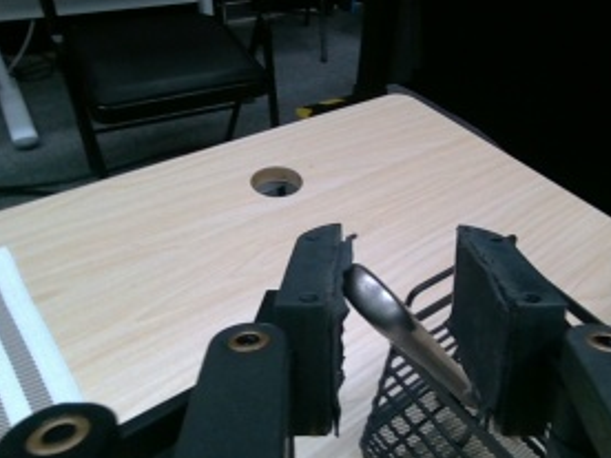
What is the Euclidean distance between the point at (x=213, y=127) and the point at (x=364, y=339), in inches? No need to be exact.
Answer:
60 in
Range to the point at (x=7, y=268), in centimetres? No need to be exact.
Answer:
38 cm
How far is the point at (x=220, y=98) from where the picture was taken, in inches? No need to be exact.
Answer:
44 in
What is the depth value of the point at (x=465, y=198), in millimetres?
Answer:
460 mm
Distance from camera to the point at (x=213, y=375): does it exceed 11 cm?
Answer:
nope
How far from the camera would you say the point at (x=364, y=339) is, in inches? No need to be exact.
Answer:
13 in
